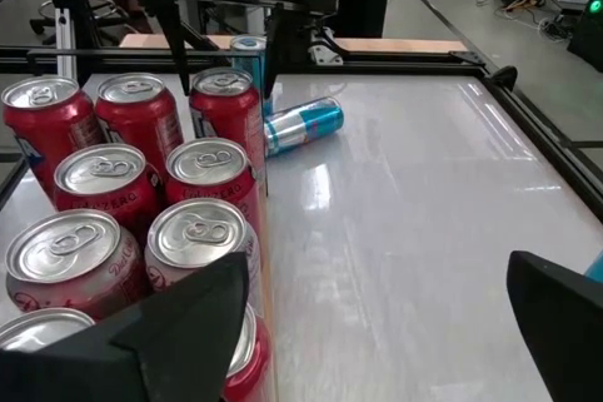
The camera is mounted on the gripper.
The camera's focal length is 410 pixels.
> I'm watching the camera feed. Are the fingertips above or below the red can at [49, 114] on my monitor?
below
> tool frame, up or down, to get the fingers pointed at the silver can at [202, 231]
down
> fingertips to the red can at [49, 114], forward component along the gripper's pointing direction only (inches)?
8.9
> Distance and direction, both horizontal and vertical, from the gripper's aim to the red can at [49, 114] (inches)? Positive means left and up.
9.4, 0.5
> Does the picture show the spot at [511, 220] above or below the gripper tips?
above
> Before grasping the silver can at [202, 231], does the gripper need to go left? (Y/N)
Y
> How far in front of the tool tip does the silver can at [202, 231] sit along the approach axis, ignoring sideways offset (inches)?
4.4
